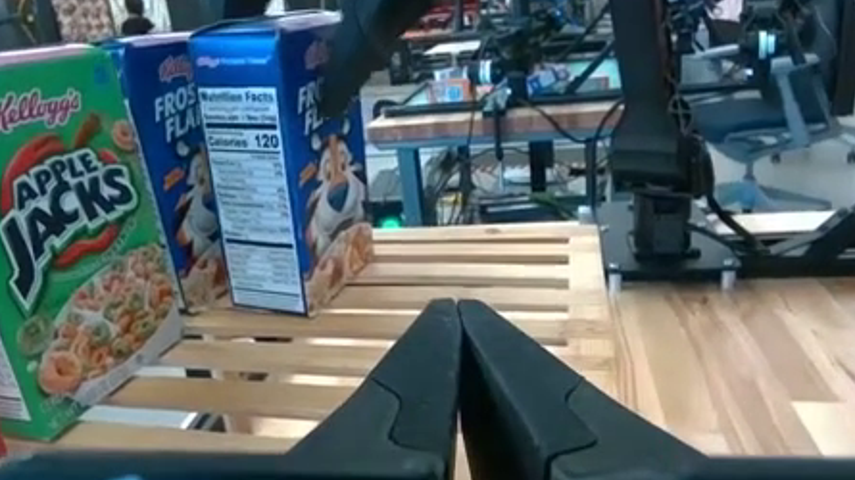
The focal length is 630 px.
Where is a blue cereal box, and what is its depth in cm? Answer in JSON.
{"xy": [152, 56], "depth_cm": 25.6}
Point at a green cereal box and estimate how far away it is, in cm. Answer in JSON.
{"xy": [2, 123], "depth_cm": 18.8}
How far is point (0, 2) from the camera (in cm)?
325.5
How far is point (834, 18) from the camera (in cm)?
164.4
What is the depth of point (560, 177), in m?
2.909
